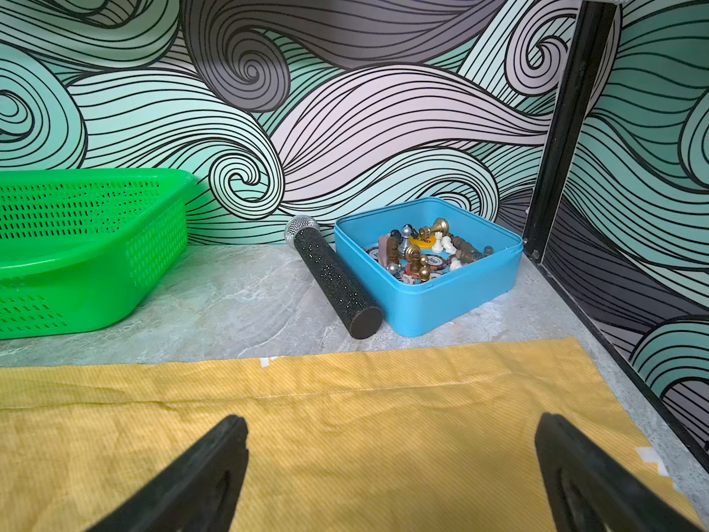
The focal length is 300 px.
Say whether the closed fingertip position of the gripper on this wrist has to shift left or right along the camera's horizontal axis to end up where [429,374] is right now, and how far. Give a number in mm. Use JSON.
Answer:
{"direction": "right", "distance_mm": 58}

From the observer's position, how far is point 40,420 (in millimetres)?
262

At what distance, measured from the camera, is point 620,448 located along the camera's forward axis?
0.655ft

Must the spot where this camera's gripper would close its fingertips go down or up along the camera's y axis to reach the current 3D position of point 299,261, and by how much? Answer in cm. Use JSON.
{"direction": "up", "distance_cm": 5.6}

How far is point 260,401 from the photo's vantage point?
25.4 cm

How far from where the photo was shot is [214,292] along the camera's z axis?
384 millimetres

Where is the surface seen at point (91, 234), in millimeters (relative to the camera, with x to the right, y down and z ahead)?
(-392, -44, 494)

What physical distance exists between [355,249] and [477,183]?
10.08 inches

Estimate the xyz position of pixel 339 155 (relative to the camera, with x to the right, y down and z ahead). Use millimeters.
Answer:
(-20, -157, 458)

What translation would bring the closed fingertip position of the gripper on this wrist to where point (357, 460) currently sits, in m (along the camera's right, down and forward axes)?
(-0.007, 0.077, 0.115)

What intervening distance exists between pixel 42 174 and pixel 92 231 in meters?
0.087

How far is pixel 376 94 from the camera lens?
42.1cm

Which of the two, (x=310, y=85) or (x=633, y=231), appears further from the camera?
(x=310, y=85)

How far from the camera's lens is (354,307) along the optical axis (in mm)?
291

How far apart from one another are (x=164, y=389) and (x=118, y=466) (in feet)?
0.189

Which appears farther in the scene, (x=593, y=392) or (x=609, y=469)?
(x=593, y=392)

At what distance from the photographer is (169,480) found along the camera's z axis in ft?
0.244

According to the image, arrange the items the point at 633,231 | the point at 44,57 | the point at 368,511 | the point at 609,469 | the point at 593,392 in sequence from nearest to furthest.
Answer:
1. the point at 609,469
2. the point at 368,511
3. the point at 593,392
4. the point at 633,231
5. the point at 44,57

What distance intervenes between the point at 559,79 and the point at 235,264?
52.2 cm

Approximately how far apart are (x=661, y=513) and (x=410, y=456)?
17.6cm

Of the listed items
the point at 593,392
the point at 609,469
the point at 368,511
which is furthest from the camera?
the point at 593,392

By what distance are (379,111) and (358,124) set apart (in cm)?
3.4

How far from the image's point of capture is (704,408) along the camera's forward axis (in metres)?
0.239

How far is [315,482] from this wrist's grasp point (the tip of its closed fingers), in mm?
140

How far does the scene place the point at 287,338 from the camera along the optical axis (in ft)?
1.025

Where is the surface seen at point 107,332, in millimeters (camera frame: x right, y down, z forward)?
(-253, 64, 337)
